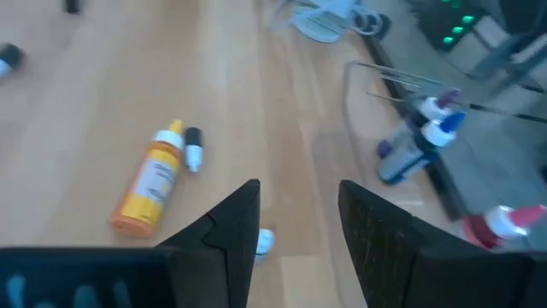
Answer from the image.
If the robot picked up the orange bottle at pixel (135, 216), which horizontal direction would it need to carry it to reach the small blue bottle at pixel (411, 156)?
Right.
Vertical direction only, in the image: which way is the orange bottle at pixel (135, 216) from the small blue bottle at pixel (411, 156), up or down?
Down.
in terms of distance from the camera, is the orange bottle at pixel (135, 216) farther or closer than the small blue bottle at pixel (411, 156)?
Closer.
